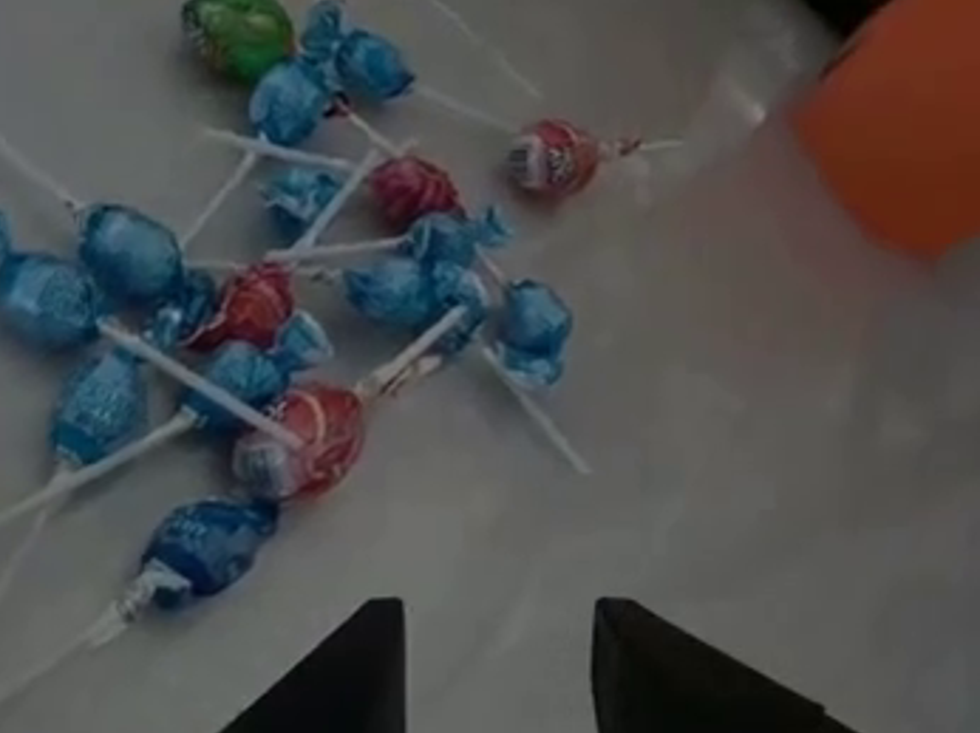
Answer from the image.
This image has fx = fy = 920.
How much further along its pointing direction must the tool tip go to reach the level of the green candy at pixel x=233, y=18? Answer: 19.8 centimeters
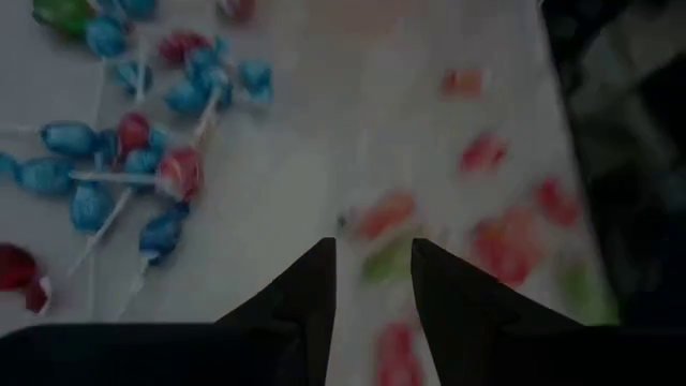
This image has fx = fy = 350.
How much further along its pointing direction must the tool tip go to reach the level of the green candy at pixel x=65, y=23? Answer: 14.7 centimeters
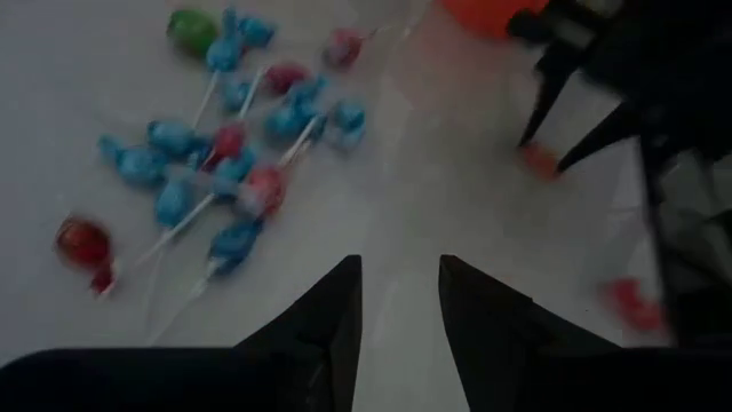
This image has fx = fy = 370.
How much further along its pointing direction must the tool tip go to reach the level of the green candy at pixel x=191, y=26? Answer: 18.3 centimeters
